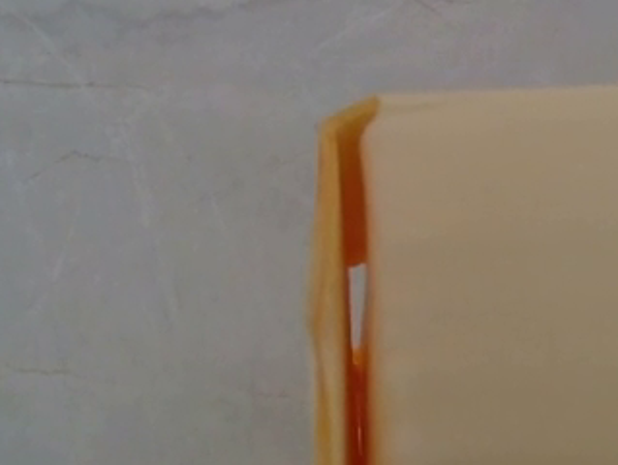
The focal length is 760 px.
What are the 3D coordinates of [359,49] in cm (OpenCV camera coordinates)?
(1.1, -3.9, 16.1)

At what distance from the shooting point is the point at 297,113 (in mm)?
156

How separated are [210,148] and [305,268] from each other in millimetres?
31

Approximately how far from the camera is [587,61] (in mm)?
165

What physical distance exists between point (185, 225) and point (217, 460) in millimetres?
44

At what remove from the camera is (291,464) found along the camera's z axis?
0.458ft

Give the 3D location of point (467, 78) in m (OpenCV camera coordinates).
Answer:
(0.034, -0.033, 0.161)

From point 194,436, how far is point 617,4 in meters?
0.131

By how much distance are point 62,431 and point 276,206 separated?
2.23 inches

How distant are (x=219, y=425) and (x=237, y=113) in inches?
2.41

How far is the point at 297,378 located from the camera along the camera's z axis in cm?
14.4

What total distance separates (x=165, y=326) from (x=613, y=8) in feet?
0.394

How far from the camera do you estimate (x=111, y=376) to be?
0.463 feet

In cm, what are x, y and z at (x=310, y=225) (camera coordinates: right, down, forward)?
(0.1, -0.1, 15.0)

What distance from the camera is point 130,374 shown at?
14.1 centimetres

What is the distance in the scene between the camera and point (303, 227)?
150 mm

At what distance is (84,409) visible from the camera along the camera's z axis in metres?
0.140

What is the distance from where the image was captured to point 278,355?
144mm
